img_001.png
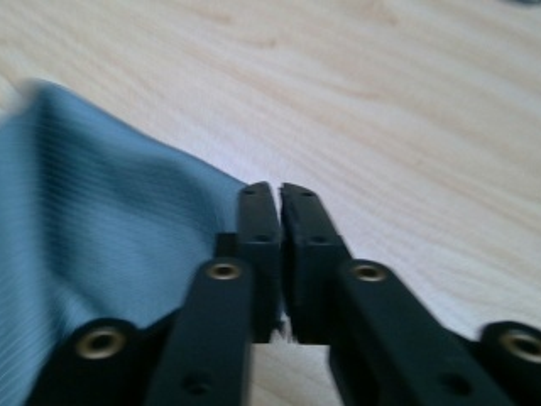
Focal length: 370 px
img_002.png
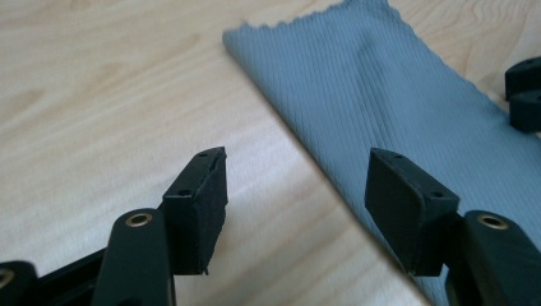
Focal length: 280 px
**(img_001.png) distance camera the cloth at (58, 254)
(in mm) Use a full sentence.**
Relative to the camera, the cloth at (58, 254) sits at a depth of 137 mm.

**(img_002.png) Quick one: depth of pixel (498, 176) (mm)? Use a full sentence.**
From where the picture was taken, pixel (498, 176) is about 139 mm away.

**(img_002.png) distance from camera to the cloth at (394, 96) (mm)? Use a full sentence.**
The distance from the camera to the cloth at (394, 96) is 158 mm.

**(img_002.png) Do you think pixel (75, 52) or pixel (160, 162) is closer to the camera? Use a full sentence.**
Comparing how far pixel (75, 52) and pixel (160, 162) are from the camera, the nearer is pixel (160, 162).

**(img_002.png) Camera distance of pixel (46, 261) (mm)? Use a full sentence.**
Looking through the camera, pixel (46, 261) is about 98 mm away.

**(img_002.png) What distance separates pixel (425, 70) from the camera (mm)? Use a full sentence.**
Measured from the camera, pixel (425, 70) is 173 mm away.

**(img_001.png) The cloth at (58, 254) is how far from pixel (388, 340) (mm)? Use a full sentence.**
The Euclidean distance from pixel (388, 340) to the cloth at (58, 254) measures 129 mm.

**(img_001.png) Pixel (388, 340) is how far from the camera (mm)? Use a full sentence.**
The camera is separated from pixel (388, 340) by 55 mm.

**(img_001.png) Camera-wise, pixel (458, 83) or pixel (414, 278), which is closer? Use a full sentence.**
Out of pixel (458, 83) and pixel (414, 278), closest to the camera is pixel (414, 278).

